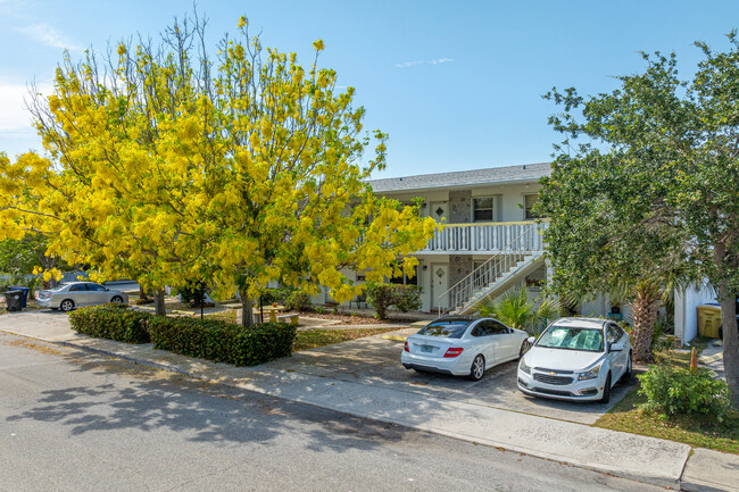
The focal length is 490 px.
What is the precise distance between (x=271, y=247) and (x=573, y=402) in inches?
280

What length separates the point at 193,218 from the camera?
11469 mm

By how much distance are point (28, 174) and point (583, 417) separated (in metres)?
12.8

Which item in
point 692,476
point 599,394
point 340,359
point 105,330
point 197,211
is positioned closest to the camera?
point 692,476

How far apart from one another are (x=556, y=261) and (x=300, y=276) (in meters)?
5.65

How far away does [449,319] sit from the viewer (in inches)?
479

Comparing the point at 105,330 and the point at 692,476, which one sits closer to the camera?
the point at 692,476

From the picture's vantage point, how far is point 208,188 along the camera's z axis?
37.1ft

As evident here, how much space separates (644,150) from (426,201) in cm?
1501

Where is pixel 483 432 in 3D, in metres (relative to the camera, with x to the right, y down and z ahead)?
(1.83, 2.99, 7.93)

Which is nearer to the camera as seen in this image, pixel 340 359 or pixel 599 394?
pixel 599 394

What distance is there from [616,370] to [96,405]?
10.2 meters

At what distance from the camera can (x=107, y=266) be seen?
13000 millimetres

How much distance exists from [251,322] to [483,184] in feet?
34.5

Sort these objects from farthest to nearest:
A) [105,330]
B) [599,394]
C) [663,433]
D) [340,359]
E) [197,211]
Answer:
[105,330]
[340,359]
[197,211]
[599,394]
[663,433]

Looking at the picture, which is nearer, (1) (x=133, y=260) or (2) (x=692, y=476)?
(2) (x=692, y=476)

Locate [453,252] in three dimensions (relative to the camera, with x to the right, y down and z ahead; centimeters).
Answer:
(338, 28, 1998)

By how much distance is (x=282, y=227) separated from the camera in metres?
11.0

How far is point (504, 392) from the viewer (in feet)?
33.8

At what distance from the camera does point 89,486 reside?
229 inches

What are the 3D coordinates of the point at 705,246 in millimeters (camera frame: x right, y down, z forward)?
(4859, 0, 7156)

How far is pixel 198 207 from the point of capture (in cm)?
1145

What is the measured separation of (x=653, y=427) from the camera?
8000 mm
